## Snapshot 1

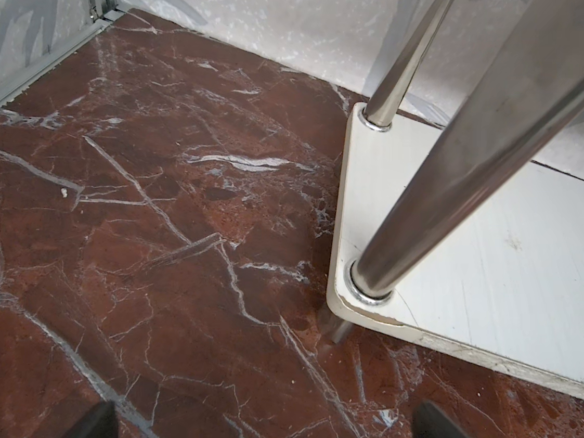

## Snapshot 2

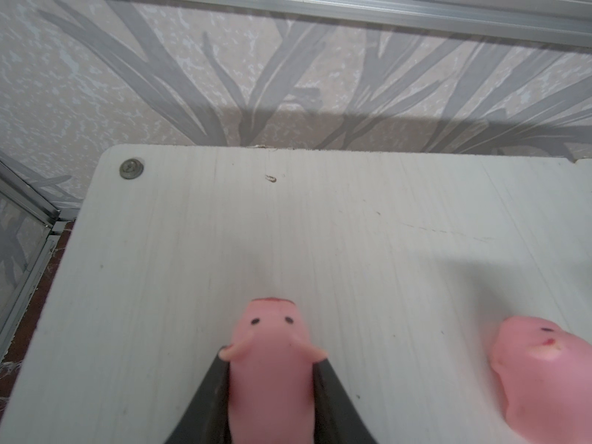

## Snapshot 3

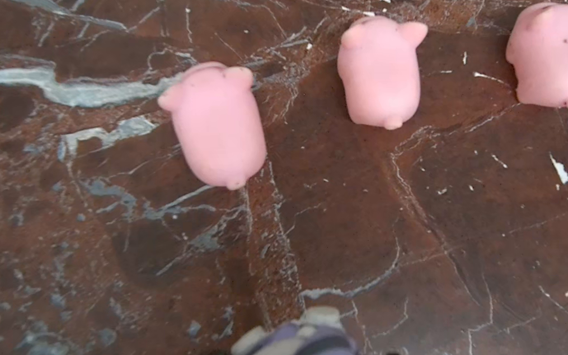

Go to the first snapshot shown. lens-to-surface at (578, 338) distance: 231 mm.
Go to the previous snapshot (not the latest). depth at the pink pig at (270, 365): 74 mm.
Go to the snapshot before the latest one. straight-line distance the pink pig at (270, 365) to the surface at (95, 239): 101 mm.
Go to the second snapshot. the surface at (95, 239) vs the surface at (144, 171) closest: The surface at (95, 239).
